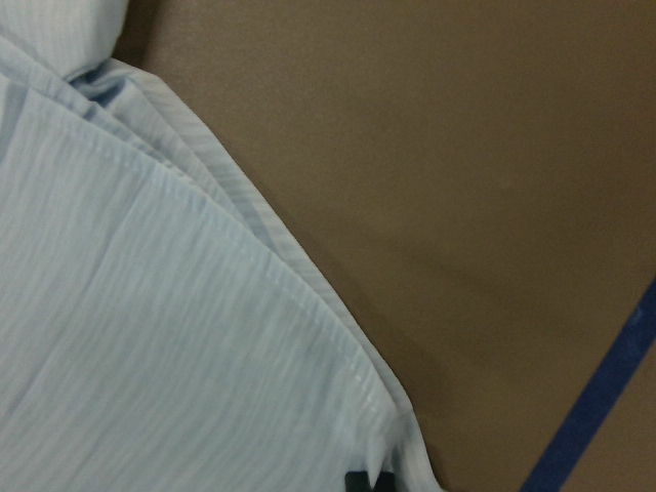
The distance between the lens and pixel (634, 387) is 148 millimeters.
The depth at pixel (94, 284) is 172 millimeters.
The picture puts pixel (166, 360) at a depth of 170 millimeters.
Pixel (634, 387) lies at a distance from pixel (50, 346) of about 200 millimeters.
